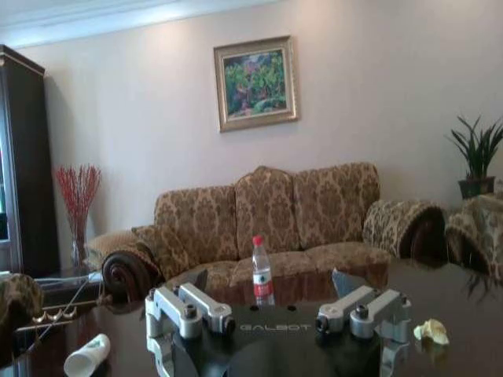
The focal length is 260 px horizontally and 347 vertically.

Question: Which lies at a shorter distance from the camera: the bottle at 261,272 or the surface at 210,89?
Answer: The bottle at 261,272.

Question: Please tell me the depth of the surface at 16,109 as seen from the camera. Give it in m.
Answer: About 2.36 m.

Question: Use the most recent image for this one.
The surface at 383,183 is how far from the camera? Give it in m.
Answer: About 2.54 m.

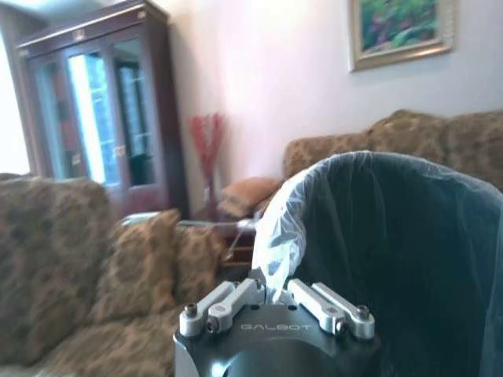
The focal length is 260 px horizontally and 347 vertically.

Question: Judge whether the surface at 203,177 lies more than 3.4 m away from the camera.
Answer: No.

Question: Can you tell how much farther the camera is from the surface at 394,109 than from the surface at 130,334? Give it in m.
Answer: About 1.30 m.

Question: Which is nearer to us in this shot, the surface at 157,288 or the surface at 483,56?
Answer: The surface at 157,288.

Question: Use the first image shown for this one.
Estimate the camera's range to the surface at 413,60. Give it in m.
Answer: About 2.55 m.

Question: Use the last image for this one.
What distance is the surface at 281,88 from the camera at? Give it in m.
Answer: About 2.55 m.

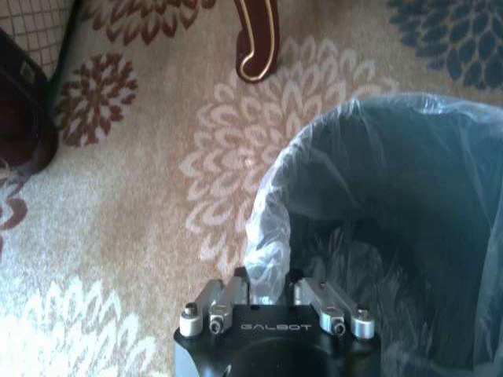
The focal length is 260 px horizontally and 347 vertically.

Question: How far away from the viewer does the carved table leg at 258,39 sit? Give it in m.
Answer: About 0.55 m.

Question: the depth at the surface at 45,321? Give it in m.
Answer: About 0.45 m.

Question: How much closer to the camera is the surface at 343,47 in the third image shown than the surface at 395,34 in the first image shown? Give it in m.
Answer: 2.01 m.

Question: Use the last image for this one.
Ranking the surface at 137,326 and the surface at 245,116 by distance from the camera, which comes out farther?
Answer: The surface at 245,116.

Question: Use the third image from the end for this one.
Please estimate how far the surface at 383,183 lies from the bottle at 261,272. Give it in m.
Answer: About 2.13 m.

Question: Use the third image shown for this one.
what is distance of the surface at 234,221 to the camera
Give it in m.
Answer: About 0.46 m.

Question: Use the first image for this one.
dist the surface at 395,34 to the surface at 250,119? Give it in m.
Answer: About 1.60 m.

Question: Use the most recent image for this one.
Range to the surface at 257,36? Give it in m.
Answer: About 0.54 m.

